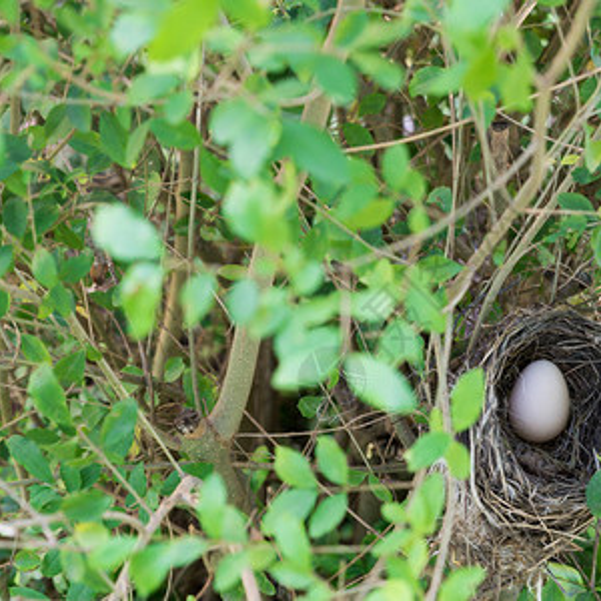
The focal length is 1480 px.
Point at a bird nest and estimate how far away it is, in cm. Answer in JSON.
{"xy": [557, 469], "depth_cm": 52.7}
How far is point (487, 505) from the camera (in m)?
0.462
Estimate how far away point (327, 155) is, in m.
0.287
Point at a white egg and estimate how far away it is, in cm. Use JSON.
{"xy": [539, 403], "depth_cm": 52.6}
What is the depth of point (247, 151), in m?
0.274
